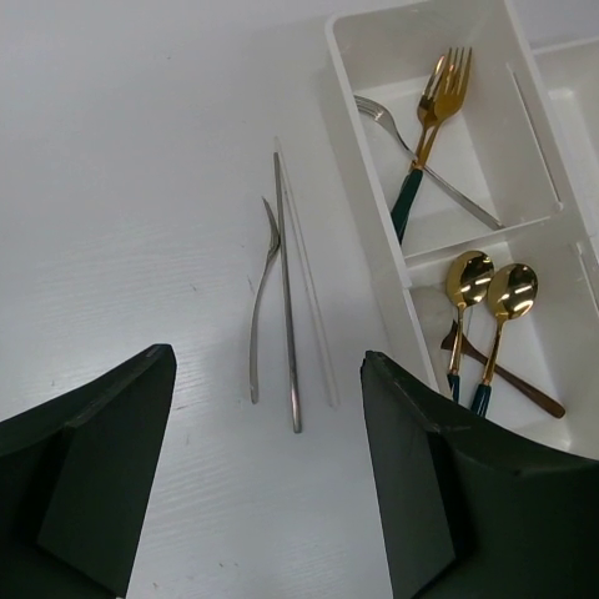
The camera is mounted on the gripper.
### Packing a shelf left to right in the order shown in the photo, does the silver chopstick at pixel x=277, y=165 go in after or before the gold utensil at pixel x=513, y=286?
before

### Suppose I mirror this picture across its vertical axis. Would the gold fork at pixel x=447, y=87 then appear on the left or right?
left

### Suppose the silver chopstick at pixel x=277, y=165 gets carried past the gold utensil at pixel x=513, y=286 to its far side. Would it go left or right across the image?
right

